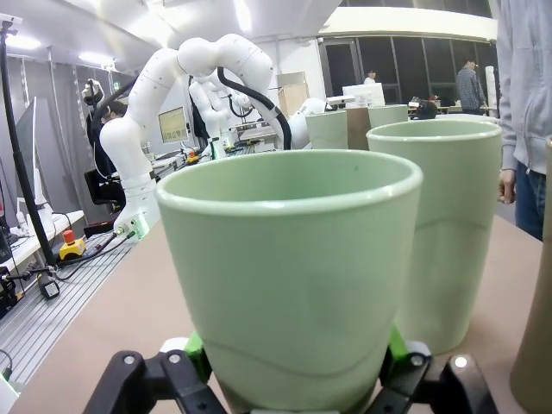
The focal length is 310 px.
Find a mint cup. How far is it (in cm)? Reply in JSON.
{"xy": [289, 276], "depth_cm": 6.0}
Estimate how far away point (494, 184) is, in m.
0.146
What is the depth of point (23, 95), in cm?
264.5
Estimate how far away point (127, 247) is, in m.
0.917
